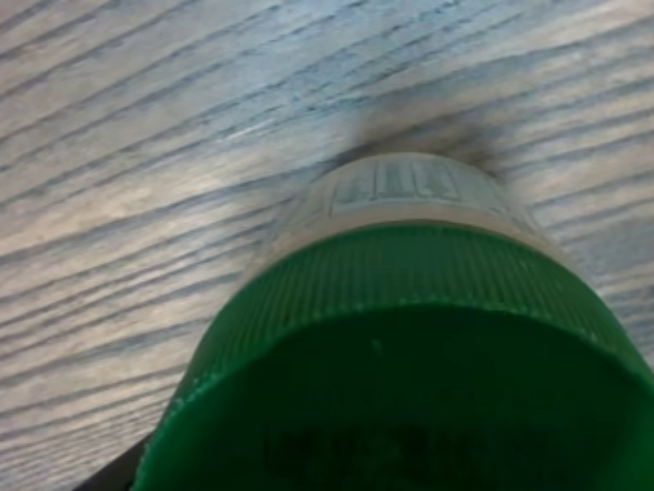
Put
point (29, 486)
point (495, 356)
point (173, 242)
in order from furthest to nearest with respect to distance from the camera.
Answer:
point (29, 486), point (173, 242), point (495, 356)

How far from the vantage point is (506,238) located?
7.7 centimetres

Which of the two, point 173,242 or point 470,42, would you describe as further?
point 173,242

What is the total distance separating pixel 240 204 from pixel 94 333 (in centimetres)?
5.4

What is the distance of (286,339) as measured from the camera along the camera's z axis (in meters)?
0.06

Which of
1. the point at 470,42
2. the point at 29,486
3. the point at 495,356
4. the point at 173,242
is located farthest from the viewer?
the point at 29,486

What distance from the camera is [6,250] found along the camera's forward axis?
0.563 feet

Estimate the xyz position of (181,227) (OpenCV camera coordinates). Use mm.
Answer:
(-36, -5, 165)

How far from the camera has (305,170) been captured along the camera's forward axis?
0.16 metres

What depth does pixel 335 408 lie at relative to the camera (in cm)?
6.3

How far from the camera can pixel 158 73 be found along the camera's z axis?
0.16m

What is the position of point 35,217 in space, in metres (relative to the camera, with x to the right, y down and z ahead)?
(-0.073, -0.007, 0.169)

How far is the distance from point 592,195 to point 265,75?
87 millimetres

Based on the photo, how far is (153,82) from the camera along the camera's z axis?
157mm

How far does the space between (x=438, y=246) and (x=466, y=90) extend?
0.09m

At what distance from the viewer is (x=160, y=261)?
0.549ft

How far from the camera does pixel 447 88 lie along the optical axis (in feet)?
0.49

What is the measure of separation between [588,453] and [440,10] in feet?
0.38

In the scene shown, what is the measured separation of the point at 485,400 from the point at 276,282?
0.093ft

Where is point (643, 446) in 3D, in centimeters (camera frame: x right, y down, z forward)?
(3.4, 2.1, 6.2)

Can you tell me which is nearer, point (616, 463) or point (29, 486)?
point (616, 463)

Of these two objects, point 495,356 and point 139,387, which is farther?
point 139,387

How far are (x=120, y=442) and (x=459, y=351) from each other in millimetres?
146
